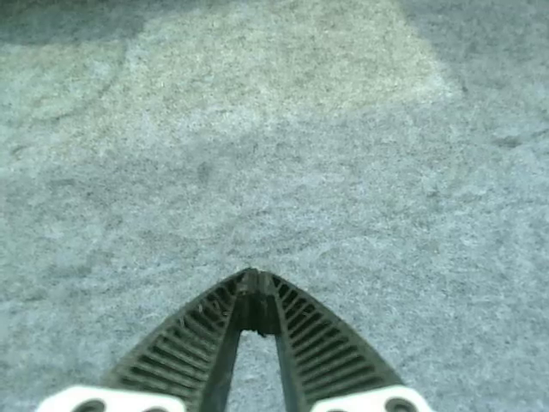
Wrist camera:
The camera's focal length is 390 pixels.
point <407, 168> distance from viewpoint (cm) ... 20
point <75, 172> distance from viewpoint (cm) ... 20
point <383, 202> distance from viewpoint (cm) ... 19
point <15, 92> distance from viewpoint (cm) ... 23
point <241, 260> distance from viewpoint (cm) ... 18
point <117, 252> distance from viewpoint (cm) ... 18
